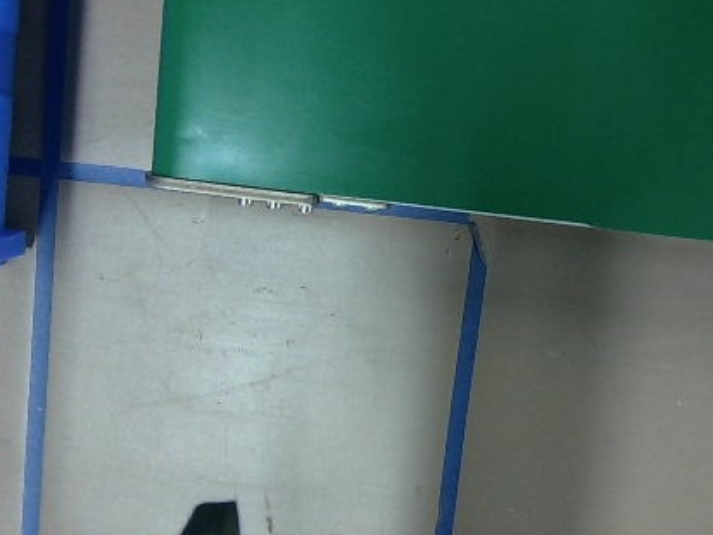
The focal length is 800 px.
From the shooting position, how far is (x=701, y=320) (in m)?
0.443

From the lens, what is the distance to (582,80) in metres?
0.357

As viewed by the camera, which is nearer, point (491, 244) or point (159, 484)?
point (491, 244)

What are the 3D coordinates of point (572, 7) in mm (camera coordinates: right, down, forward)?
(98, -118, 352)

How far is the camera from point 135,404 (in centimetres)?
47.5

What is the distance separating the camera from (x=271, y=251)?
45.2 cm

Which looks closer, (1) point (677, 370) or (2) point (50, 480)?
(1) point (677, 370)

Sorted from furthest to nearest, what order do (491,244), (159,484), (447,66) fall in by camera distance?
(159,484)
(491,244)
(447,66)

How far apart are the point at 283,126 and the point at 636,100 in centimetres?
16.3

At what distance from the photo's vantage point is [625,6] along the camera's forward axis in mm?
350

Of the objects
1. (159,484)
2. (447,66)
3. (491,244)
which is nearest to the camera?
(447,66)

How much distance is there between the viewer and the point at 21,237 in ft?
1.485

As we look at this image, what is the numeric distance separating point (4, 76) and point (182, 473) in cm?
23.9

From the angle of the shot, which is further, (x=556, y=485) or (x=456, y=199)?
(x=556, y=485)

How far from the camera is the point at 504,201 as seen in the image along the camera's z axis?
0.368 metres

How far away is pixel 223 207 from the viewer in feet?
1.475

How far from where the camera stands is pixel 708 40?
350 mm

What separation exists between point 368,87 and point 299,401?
193mm

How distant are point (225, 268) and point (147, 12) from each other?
14.3cm

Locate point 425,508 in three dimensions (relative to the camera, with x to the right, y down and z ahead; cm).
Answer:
(4.1, 14.1, 47.4)

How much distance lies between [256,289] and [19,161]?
0.145m

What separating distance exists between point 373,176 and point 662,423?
23.1 cm

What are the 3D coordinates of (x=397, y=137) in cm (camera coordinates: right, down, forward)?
(1.9, -6.0, 36.8)
